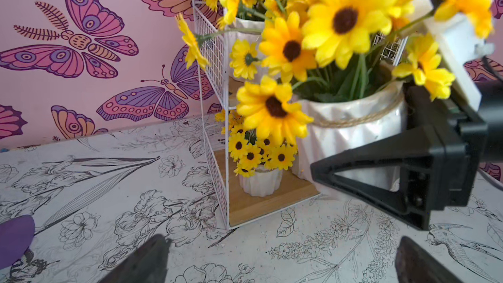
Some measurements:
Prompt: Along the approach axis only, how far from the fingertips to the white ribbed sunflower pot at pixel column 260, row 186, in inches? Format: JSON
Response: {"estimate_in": 11.0}

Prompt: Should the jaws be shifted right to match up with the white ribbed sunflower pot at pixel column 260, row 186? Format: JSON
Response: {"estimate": false}

